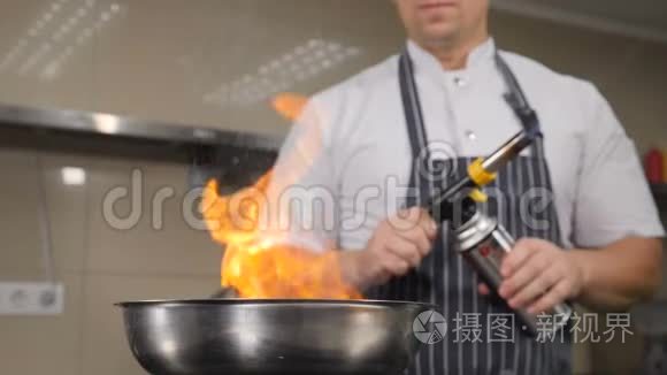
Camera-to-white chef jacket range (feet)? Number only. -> 5.9
